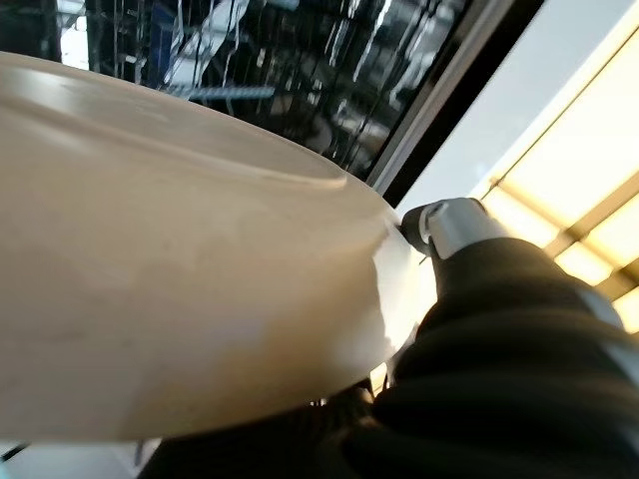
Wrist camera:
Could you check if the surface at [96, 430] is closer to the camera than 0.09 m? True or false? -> true
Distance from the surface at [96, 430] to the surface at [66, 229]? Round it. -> roughly 0.03 m
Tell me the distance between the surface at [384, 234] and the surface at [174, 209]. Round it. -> roughly 0.06 m
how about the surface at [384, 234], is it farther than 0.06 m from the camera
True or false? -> true
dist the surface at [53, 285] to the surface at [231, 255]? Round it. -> roughly 0.03 m
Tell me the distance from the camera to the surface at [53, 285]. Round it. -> roughly 0.05 m
